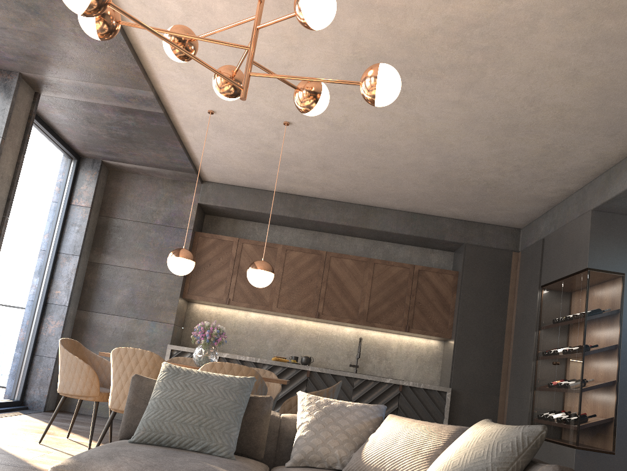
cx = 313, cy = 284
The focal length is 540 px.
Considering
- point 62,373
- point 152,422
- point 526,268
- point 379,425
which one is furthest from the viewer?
point 526,268

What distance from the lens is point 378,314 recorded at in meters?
6.76

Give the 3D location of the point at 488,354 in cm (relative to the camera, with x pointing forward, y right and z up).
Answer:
(654, 212, -83)

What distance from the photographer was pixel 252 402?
2.91 metres

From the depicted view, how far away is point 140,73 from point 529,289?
466 cm

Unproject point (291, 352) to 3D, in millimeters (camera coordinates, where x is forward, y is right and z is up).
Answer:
(7006, -282, -877)

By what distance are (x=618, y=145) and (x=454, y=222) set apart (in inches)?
99.1

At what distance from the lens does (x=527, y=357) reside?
599cm

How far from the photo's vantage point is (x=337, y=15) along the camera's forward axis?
3390 mm

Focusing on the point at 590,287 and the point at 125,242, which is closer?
the point at 590,287

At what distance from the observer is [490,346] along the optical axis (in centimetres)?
655

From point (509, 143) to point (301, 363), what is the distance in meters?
3.54

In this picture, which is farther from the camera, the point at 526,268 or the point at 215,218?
the point at 215,218

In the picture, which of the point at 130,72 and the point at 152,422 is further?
the point at 130,72

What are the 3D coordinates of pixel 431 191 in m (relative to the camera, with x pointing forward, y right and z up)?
(6.04, 1.32, 1.05)

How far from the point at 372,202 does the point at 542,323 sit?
2.42 meters

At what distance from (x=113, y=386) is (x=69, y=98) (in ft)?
9.42

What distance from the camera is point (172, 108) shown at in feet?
16.4

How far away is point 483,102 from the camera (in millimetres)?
4110

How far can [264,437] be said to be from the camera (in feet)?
9.45

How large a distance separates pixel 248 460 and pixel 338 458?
45 centimetres

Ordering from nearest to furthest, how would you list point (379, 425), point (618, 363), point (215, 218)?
1. point (379, 425)
2. point (618, 363)
3. point (215, 218)

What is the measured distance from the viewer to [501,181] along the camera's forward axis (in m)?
5.51
